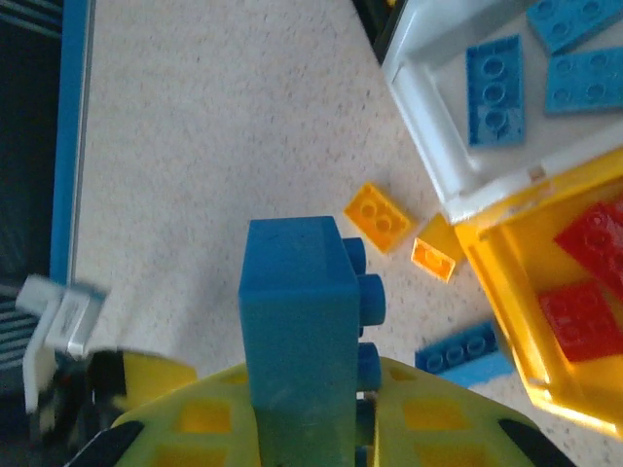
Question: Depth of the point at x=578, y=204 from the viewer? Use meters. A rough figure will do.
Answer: 0.23 meters

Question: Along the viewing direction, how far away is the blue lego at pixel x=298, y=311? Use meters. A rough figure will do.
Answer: 0.06 meters

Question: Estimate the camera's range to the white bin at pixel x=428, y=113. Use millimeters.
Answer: 239 millimeters

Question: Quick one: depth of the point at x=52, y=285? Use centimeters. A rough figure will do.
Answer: 23 centimeters

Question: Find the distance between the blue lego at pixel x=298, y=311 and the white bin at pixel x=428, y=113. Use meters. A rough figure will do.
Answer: 0.21 meters

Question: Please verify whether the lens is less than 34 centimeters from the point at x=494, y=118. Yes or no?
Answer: Yes

